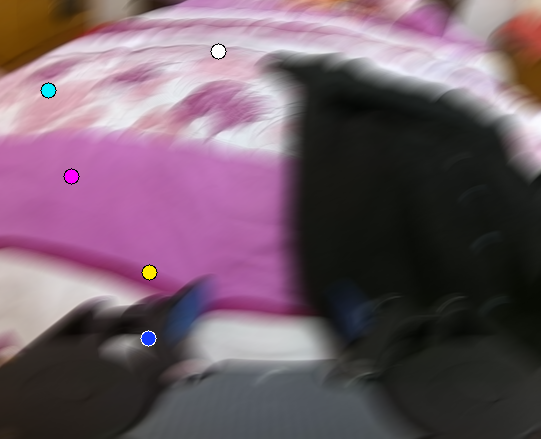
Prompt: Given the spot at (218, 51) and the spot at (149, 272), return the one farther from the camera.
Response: spot at (218, 51)

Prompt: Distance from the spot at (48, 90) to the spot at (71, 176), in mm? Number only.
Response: 244

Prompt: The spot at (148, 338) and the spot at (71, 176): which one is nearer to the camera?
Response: spot at (148, 338)

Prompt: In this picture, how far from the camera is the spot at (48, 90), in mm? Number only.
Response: 302

